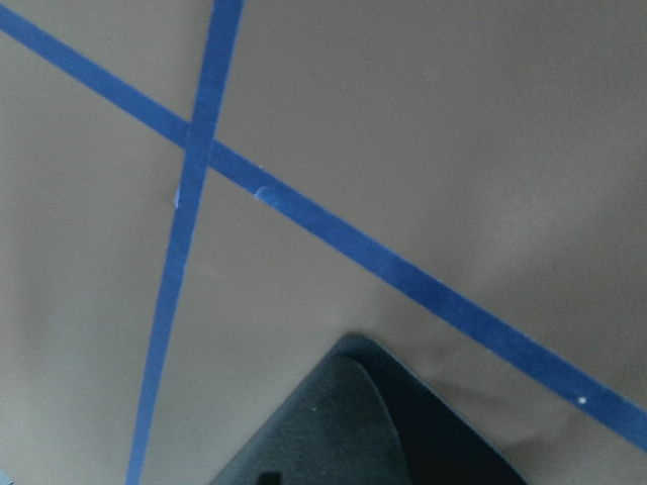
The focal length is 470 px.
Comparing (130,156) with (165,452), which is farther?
(165,452)

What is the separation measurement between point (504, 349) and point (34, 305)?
0.248 m

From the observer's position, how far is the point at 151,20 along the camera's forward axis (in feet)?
0.488

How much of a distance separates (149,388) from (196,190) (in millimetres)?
120

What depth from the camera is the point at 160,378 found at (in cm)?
22.4

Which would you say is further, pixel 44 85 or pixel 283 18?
pixel 44 85

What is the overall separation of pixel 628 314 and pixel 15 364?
33.6cm

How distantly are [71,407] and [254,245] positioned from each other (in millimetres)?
201

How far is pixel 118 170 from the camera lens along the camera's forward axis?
183 millimetres

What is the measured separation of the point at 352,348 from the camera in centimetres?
15.9

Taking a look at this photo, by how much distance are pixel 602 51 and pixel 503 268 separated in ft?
0.180

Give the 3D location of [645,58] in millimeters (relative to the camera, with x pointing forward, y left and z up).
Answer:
(92, -64, 36)

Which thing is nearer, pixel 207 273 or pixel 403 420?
pixel 403 420

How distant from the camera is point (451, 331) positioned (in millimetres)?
138

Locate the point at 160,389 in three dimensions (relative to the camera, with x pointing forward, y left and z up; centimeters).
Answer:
(22.8, 8.0, -7.3)

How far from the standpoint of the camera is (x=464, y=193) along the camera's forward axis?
0.395 ft

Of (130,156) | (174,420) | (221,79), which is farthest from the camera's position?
(174,420)

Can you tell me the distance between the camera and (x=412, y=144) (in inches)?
4.82

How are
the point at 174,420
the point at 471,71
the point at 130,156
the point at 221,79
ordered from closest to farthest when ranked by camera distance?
the point at 471,71 → the point at 221,79 → the point at 130,156 → the point at 174,420

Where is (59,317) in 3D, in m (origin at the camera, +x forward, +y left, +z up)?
(0.252, 0.143, -0.042)

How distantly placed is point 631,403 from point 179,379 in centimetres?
17.7

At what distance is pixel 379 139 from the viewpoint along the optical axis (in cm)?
12.6

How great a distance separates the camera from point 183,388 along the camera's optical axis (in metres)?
0.218
